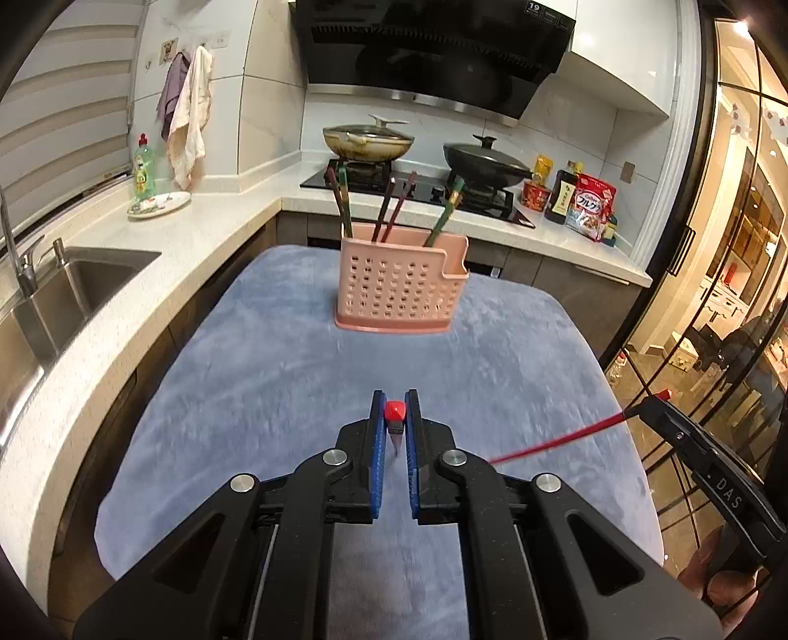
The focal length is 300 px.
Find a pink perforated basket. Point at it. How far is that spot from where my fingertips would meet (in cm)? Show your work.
Where the fingertips would meet: at (394, 398), depth ≈ 13.1 cm
Pink perforated basket: at (400, 285), depth ≈ 41.5 cm
Forward = object depth - fingertip depth = 41.5 - 13.1 = 28.4 cm
Right of the fingertips ≈ 0.8 cm
Down from the fingertips ≈ -8.1 cm
Straight-line distance = sqrt(forward^2 + right^2 + down^2) = sqrt(28.4^2 + 0.8^2 + (-8.1)^2) = 29.5 cm
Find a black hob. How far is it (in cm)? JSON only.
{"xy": [365, 176], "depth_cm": 96.9}
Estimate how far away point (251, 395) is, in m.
0.33
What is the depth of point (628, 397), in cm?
140.4
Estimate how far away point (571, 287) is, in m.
0.91
